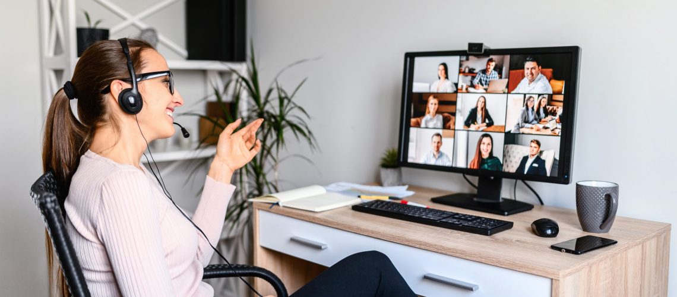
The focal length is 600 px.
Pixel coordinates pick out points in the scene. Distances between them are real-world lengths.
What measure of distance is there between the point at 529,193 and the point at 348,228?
679mm

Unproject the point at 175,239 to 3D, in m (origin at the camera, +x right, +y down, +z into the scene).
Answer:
(-0.34, 0.19, 1.25)

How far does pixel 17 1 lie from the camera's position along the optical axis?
7.70ft

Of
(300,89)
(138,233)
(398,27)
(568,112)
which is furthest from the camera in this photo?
(300,89)

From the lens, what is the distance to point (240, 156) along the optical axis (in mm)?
1565

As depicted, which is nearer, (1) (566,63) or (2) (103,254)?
(2) (103,254)

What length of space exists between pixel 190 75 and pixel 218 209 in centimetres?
150

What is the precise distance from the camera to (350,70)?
244 cm

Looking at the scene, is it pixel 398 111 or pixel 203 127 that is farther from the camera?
pixel 203 127

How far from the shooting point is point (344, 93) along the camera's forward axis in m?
2.47

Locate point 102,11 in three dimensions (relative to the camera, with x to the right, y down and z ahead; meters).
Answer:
(-1.02, -0.59, 2.58)

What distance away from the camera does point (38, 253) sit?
2.46 m

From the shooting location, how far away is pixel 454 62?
1.87 m

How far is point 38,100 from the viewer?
7.98 feet

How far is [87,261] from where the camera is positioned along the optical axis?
1.16 metres

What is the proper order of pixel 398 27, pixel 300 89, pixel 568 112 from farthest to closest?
pixel 300 89 → pixel 398 27 → pixel 568 112

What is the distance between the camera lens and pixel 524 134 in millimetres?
1728

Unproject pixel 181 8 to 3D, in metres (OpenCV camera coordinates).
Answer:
(-0.75, -0.67, 2.84)

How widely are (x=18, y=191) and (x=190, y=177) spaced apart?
771 mm

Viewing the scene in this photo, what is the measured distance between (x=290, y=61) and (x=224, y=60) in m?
0.30

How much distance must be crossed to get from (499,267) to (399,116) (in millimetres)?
1043

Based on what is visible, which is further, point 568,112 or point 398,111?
point 398,111

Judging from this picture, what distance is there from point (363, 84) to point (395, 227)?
95cm
